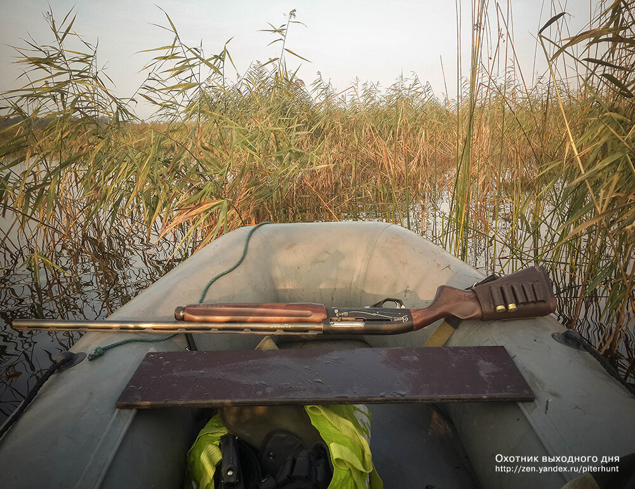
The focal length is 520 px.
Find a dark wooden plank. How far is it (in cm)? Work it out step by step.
Pixel: (326, 378)
Edges: (123, 390), (520, 375)
Size in the image = √((520 - 123)² + (390 - 375)²) = 397 px
Actual size ≈ 79.0 cm
Depth = focal length × actual size / size in the image = 520 × 79.0 / 397 = 103.5 cm
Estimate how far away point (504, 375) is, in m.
1.03
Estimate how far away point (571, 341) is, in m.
1.10
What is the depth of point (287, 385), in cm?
101.5
